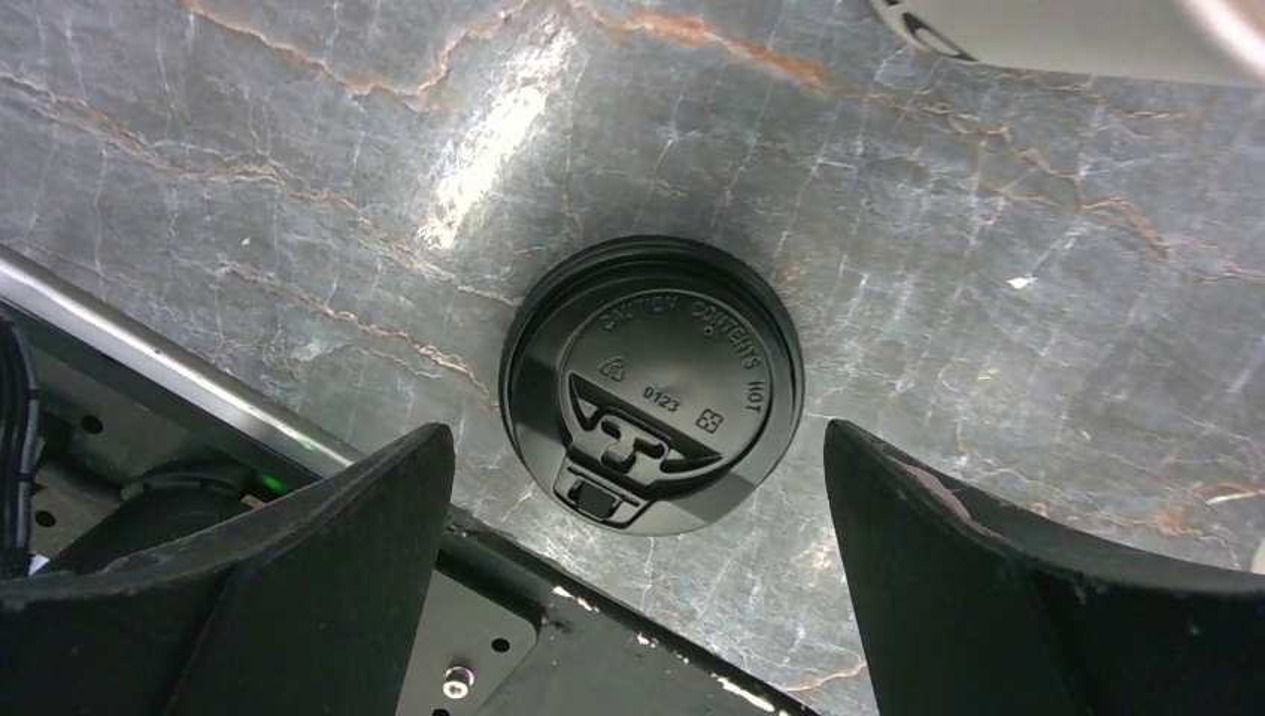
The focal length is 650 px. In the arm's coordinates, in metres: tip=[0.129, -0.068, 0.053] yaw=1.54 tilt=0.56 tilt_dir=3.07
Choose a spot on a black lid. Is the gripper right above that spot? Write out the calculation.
Black lid: pixel (652, 364)
Going straight down, the gripper lands at: (631, 395)
Offset right in the image ≈ 0.006 m
Offset up in the image ≈ 0.008 m
Image right, in the arm's axes = (cos(yaw), sin(yaw)) = (cos(1.54), sin(1.54)) = (0.031, 1.000)
Image up, in the arm's axes = (-sin(yaw), cos(yaw)) = (-1.000, 0.031)
Move = offset right × image right + offset up × image up = 0.006 × (0.031, 1.000) + 0.008 × (-1.000, 0.031) = (-0.008, 0.006) m
Target = tip + move = (0.129, -0.068) + (-0.008, 0.006) = (0.121, -0.062) m
Distance to move = √((-0.008)² + 0.006²) = 0.010 m
Lined up (within 0.02 m)? 0.010 < 0.02, so yes
